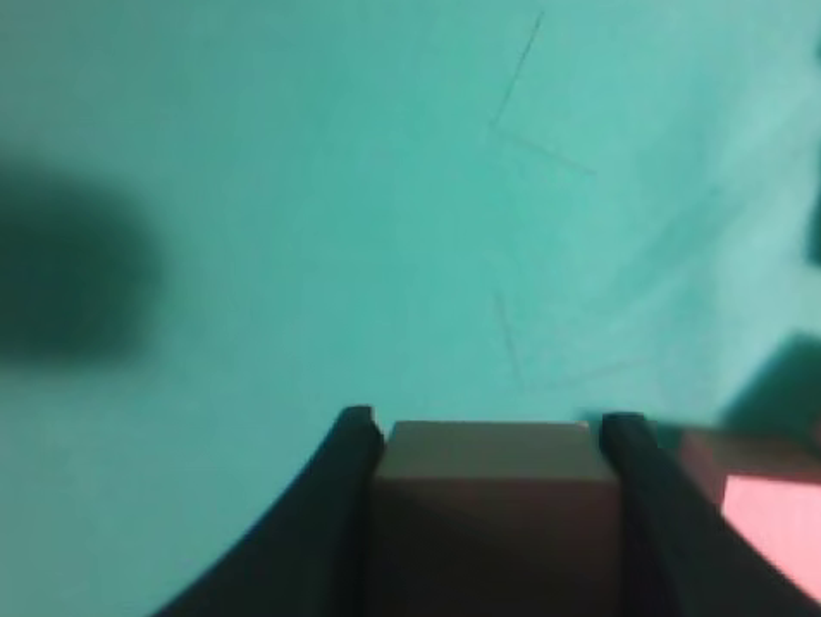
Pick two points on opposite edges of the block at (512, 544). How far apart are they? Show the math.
True size ~ 2.8 cm
Edge pixels: (365, 544), (622, 544)
Size in pixels = 622 - 365 = 257 px
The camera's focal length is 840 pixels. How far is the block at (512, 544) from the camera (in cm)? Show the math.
Distance = focal length * true size / size in pixels = 840 * 2.8 / 257 = 9.2 cm
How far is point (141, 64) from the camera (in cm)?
19.6
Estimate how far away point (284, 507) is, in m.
0.092
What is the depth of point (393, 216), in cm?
20.3
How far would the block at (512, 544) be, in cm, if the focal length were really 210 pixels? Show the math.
Distance = focal length * true size / size in pixels = 210 * 2.8 / 257 = 2.3 cm
